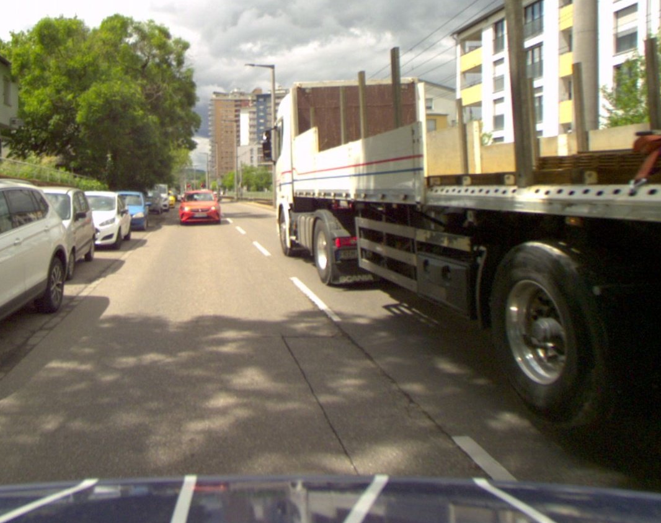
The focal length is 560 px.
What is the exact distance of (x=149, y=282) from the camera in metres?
9.68

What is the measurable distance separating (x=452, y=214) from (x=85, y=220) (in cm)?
824

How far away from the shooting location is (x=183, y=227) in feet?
73.3

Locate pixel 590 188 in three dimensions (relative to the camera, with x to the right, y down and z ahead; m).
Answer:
(2.71, -0.84, 7.04)

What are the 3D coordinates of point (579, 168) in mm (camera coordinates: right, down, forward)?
(2682, -1095, 7229)

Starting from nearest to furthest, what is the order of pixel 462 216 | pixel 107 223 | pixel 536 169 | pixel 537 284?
pixel 462 216, pixel 537 284, pixel 536 169, pixel 107 223

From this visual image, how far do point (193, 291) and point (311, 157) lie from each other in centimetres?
299

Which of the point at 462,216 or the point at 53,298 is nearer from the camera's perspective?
the point at 462,216

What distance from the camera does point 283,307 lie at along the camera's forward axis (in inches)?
327

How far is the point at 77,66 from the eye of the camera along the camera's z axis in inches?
868

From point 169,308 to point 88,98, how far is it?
17.5 m

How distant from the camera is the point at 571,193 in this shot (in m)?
6.94

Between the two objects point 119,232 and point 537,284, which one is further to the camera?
point 119,232

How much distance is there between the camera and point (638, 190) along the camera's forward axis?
6413 millimetres

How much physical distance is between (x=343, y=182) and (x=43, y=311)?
3.99m

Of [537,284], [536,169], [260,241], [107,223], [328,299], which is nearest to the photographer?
[537,284]

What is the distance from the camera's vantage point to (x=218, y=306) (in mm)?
8228

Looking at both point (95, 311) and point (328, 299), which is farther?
point (328, 299)

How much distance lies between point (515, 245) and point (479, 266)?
4.02 ft

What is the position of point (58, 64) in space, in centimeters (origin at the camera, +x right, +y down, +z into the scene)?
(-1394, -998, 2581)

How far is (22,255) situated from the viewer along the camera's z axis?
17.7 feet

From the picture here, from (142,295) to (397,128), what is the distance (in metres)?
5.44

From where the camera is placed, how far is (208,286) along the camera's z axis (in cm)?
976
